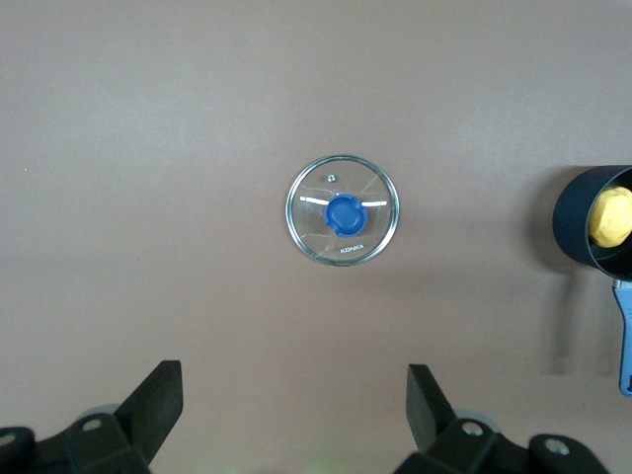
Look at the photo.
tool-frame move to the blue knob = Right 49 millimetres, up 69 millimetres and forward 398 millimetres.
